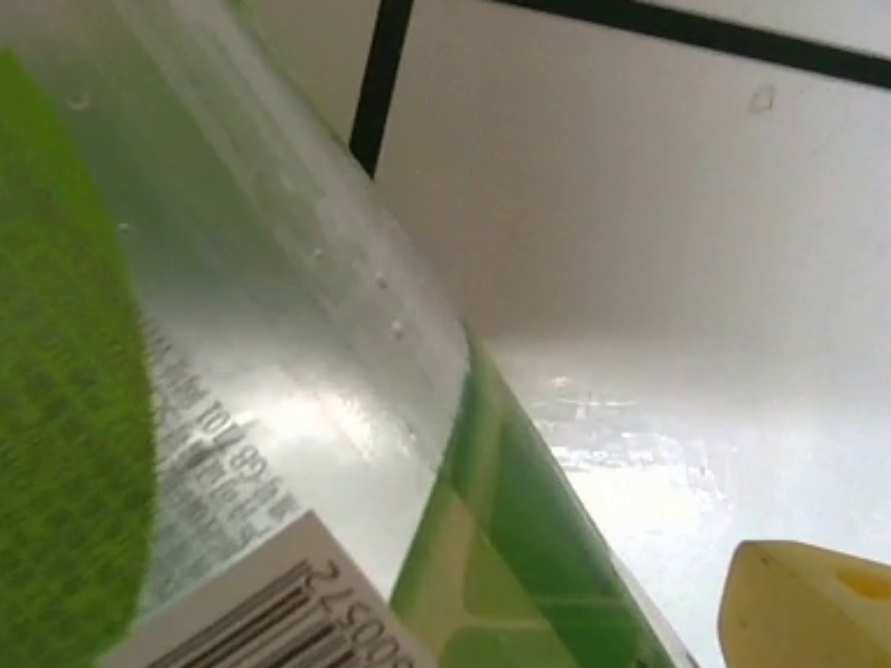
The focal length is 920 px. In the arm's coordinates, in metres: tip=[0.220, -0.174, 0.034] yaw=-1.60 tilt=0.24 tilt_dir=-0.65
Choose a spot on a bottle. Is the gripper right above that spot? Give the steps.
Bottle: at (177, 566)
Spot straight below the gripper: (292, 454)
Error right in the image ≈ -0.014 m
Error up in the image ≈ 0.024 m, after correcting for the viewing angle (in raw pixels, the point is below the landing spot)
Image right, in the arm's axes = (cos(yaw), sin(yaw)) = (cos(-1.60), sin(-1.60)) = (-0.029, -1.000)
Image up, in the arm's axes = (-sin(yaw), cos(yaw)) = (1.000, -0.029)
Move = error right · image right + error up · image up = -0.014 · (-0.029, -1.000) + 0.024 · (1.000, -0.029) = (0.024, 0.013) m
Target = tip + move = (0.220, -0.174) + (0.024, 0.013) = (0.244, -0.161) m
Length of the move = √(0.024² + 0.013²) = 0.027 m
Lined up (within 0.02 m)? 0.027 ≥ 0.02, so no
